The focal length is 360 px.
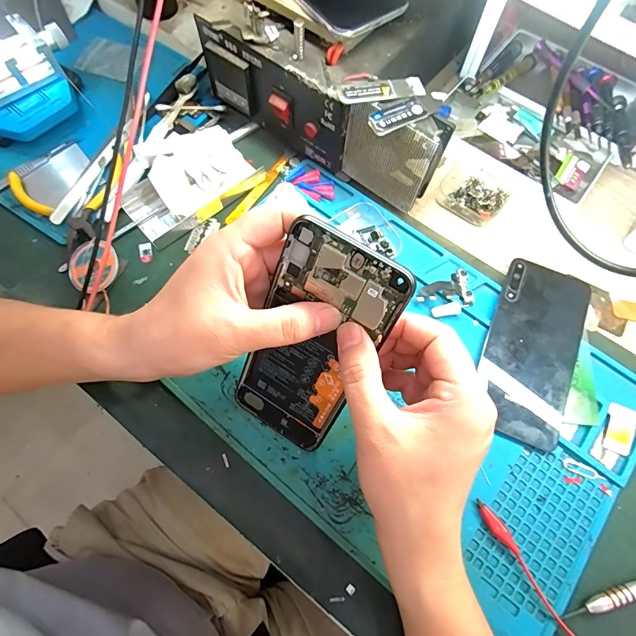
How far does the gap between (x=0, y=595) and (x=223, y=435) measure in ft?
0.623

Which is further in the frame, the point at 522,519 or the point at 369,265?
the point at 522,519

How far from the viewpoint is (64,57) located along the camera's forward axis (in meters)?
0.416

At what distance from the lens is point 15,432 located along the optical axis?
0.983 metres

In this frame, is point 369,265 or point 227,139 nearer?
point 369,265

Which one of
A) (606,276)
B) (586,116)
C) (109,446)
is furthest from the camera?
(109,446)

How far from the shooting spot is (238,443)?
0.271 meters

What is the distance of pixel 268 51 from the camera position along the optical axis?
30.9 centimetres

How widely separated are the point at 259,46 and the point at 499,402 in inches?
13.78

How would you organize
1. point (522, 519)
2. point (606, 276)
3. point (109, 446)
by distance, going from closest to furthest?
point (522, 519), point (606, 276), point (109, 446)

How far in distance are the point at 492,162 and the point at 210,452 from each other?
384 mm

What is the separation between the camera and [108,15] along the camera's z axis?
0.462m

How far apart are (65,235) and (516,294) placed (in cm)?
40.8

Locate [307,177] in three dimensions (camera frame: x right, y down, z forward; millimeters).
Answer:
(-11, -139, 365)

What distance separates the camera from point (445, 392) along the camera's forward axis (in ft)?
0.589

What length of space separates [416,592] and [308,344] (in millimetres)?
139

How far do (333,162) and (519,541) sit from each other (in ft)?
1.147

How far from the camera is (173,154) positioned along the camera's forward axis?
0.352 metres

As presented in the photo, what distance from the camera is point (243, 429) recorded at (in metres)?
0.276

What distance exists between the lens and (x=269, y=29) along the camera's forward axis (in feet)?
0.998

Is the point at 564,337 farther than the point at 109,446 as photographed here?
No

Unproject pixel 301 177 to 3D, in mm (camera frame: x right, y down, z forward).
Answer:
(-17, -139, 365)

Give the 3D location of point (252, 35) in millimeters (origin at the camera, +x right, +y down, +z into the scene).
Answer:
(-54, -232, 307)
